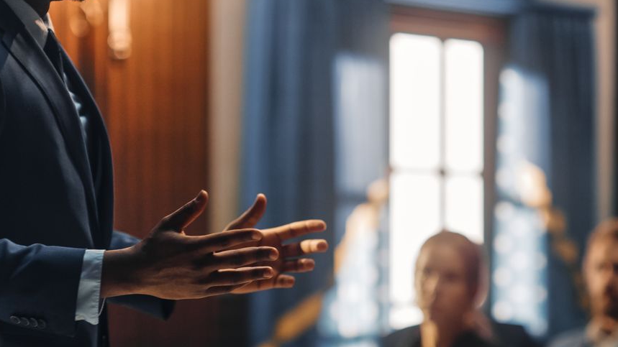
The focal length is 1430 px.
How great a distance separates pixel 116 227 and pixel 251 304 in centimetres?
82

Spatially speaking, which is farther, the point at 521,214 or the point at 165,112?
the point at 521,214

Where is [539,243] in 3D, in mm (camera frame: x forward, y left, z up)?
(6513, -1037, -314)

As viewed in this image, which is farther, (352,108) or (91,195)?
(352,108)

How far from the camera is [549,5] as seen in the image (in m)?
6.59

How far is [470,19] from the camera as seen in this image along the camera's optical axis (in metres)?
6.59

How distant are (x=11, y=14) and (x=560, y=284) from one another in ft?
16.5

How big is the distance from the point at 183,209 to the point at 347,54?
4.48m

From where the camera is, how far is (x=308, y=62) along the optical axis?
5763mm

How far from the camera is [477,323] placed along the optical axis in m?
4.09

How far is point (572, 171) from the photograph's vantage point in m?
6.61

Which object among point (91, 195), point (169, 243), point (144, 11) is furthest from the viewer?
point (144, 11)

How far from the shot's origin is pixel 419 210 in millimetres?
6389

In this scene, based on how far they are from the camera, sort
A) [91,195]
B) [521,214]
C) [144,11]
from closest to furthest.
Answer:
[91,195], [144,11], [521,214]

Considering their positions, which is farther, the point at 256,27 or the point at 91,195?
the point at 256,27

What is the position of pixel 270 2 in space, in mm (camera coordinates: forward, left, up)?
(5671, 154, 679)

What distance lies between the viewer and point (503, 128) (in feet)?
21.5

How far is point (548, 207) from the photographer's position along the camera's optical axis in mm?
6559

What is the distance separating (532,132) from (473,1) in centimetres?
65

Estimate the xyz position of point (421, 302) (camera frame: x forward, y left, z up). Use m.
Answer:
(3.94, -0.31, -0.35)

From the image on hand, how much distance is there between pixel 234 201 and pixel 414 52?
1.23m

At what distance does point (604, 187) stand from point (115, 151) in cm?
274

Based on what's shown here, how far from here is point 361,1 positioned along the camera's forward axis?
5954 mm
